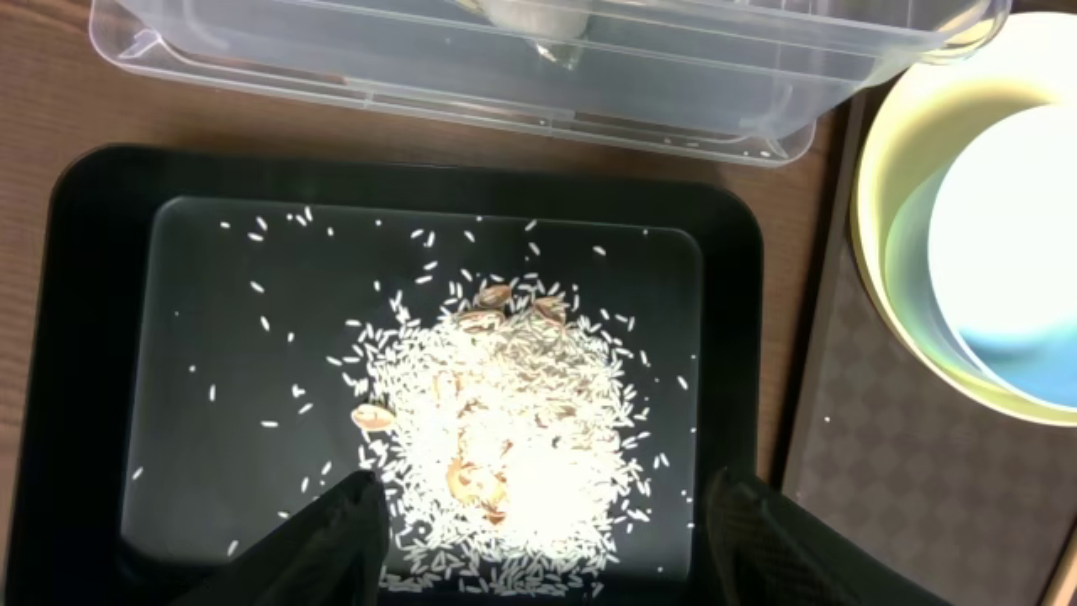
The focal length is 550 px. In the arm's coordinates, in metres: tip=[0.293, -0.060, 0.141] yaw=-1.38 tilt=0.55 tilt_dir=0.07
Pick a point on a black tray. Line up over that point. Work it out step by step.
Black tray: pixel (122, 184)
Going straight down, the gripper lands at: (515, 411)
Error right in the picture ≈ -0.158 m
Error up in the picture ≈ 0.092 m
Picture right, in the arm's axes = (cos(yaw), sin(yaw)) = (cos(-1.38), sin(-1.38)) = (0.190, -0.982)
Picture up, in the arm's axes = (-sin(yaw), cos(yaw)) = (0.982, 0.190)
Move = error right × picture right + error up × picture up = -0.158 × (0.190, -0.982) + 0.092 × (0.982, 0.190) = (0.060, 0.173) m
Target = tip + move = (0.293, -0.060) + (0.060, 0.173) = (0.353, 0.113) m
Length of the move = √(0.060² + 0.173²) = 0.183 m
Lined up to begin with (within 0.02 m)? 0.183 ≥ 0.02, so no
